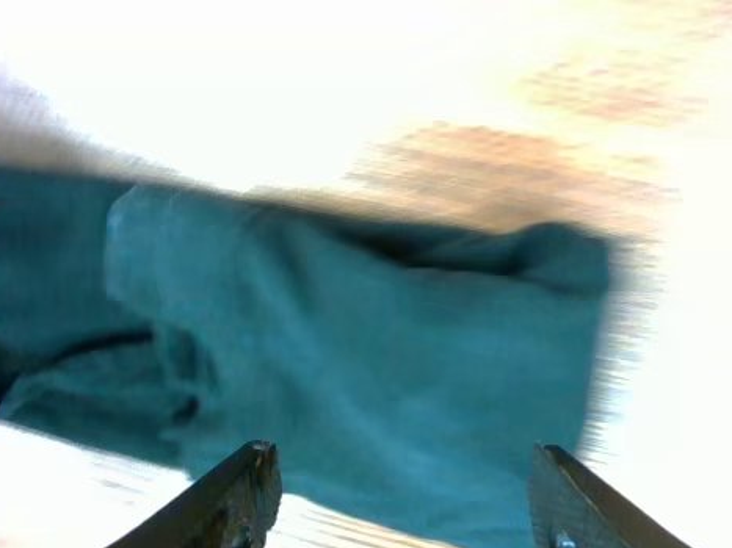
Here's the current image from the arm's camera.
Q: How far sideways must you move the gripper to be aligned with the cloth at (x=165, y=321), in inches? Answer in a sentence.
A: The lateral move that lines the hand up with the cloth at (x=165, y=321) is 3.5 inches left.
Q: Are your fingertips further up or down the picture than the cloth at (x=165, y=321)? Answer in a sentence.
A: The fingertips are further down in the picture.
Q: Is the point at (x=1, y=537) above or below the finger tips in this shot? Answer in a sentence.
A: In the shot, the point at (x=1, y=537) is below the finger tips.
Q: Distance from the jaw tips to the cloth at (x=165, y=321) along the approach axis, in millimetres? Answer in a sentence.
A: The along-axis distance from the fingertips to the cloth at (x=165, y=321) works out to 92 millimetres.
